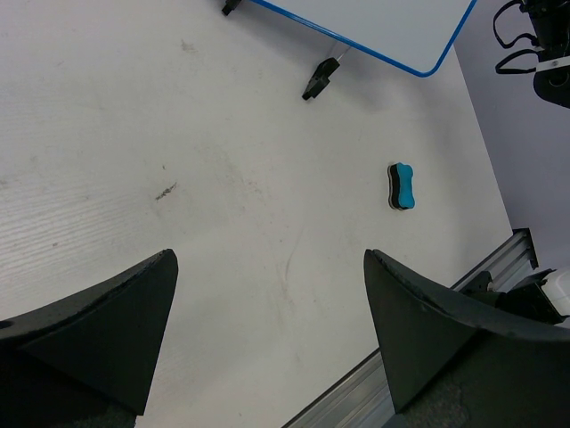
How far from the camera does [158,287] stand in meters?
0.128

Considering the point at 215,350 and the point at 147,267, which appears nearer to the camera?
the point at 147,267

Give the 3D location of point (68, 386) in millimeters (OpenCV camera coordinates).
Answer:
(-47, 37, 76)

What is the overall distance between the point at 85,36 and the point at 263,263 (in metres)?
0.296

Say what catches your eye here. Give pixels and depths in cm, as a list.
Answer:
- table (268,268): 41.4 cm

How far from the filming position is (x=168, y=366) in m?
0.337

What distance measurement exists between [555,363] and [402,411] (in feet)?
0.232

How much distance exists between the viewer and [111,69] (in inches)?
13.69

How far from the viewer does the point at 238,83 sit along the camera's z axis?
429mm

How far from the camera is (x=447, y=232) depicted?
0.632m

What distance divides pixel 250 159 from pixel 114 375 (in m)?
0.346

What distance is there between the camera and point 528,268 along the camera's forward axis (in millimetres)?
794

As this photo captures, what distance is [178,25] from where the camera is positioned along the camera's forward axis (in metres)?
0.396

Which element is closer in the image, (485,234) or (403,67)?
(403,67)

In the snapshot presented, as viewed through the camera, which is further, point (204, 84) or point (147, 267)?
point (204, 84)

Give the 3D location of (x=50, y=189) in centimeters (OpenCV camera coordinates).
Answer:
(-20.4, -2.5, 30.4)

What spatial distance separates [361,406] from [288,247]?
0.236 metres

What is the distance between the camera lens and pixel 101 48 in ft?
1.134
